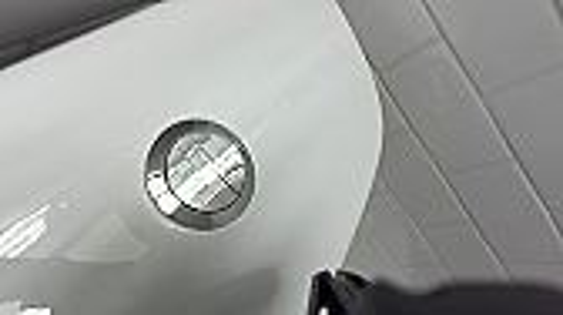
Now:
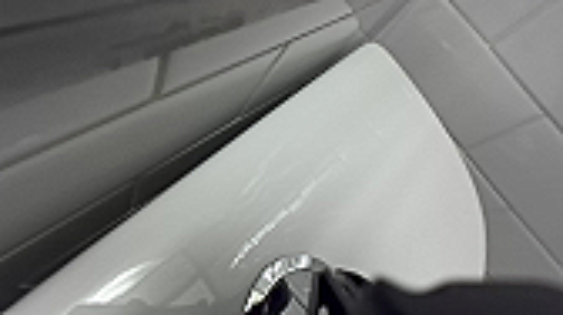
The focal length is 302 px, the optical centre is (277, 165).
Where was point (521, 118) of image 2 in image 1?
[423, 41]
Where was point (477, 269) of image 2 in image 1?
[370, 163]
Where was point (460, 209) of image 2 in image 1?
[362, 113]
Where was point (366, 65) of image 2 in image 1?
out of view
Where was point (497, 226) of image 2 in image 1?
[400, 146]
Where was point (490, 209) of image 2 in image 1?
[395, 131]
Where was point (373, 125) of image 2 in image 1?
[287, 24]
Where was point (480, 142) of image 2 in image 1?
[390, 65]
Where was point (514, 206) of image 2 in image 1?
[413, 126]
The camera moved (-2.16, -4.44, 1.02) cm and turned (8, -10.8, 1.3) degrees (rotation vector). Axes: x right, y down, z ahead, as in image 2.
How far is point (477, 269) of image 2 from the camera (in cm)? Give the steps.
In image 1: (370, 163)
Lens distortion: small
Without the rotation = (370, 163) rotated by (-8, 10.8, -1.3) degrees = (439, 204)
Disparity in y = 204 - 269 = -65 px
Pixels from centre = 204 - 165 = 39 px
Depth = (focal length × move down - pixels from centre × move ahead) / disparity = (302 × (-4.44) - 39 × 1.02) / (-65) = (-1340.88 - 39.78) / (-65) = -1380.66 / (-65) = 21.2 cm
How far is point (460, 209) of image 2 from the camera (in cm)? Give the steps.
In image 1: (362, 113)
Lens distortion: small
Without the rotation = (362, 113) rotated by (-8, 10.8, -1.3) degrees = (425, 151)
Disparity in y = 151 - 209 = -58 px
Pixels from centre = 151 - 165 = -14 px
Depth = (focal length × move down - pixels from centre × move ahead) / disparity = (302 × (-4.44) - (-14) × 1.02) / (-58) = (-1340.88 - (-14.28)) / (-58) = -1326.6 / (-58) = 22.9 cm
